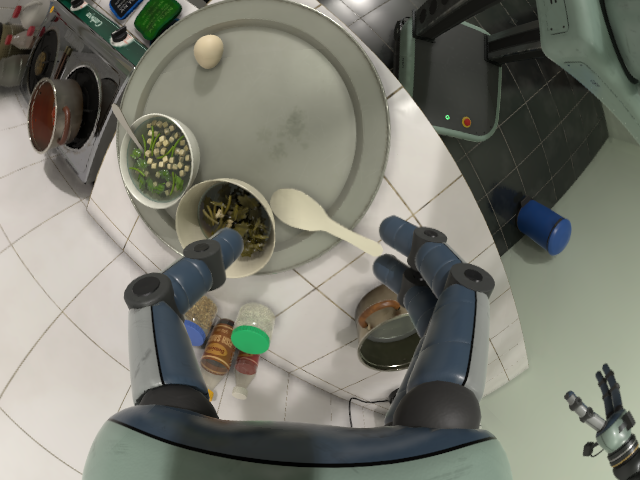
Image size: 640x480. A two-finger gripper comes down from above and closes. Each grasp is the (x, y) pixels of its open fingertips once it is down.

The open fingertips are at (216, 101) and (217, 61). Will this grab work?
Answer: No

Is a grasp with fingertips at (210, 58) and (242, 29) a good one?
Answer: No

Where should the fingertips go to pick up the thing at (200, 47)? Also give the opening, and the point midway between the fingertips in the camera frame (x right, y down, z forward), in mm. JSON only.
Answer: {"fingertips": [[199, 71], [225, 34]], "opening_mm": 76, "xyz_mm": [-174, -301, 282]}

